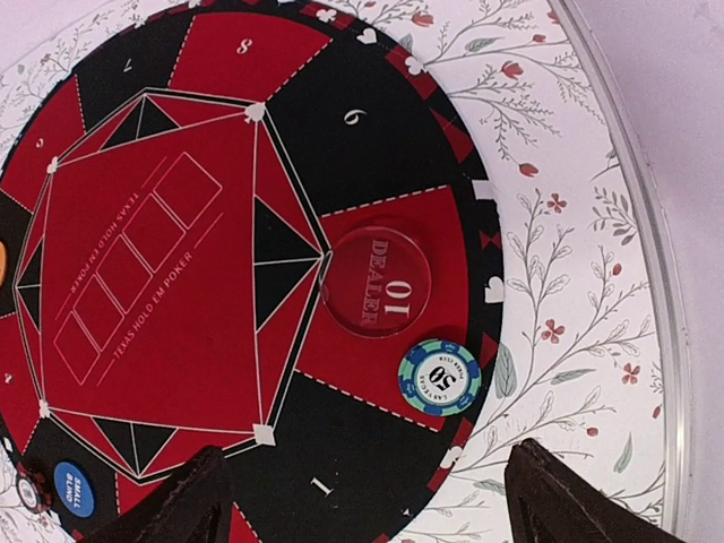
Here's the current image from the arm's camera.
Is point (290, 198) at less than 0.54m from the camera? True or false?
true
Point (178, 351) and point (195, 136): distance? Roughly is fine.
Looks like 0.14m.
How far into the scene is point (195, 136), counting from the camera? Roughly is fine.
It's about 0.24m away.
how far away is point (138, 381) from the camera in this shot
Roughly is fine.
0.22m.
How far does point (138, 381) sit from point (317, 165)? Roughly is fine.
That's roughly 0.18m.
What's the depth to point (178, 351)? Roughly is fine.
I'd say 0.22m.
